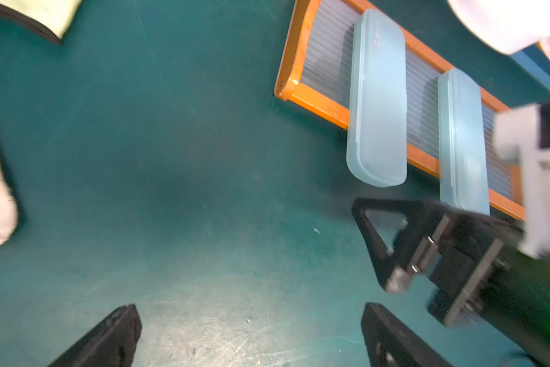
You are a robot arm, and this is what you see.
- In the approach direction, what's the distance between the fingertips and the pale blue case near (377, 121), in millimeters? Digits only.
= 183
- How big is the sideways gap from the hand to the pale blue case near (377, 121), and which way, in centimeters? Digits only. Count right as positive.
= 13.5
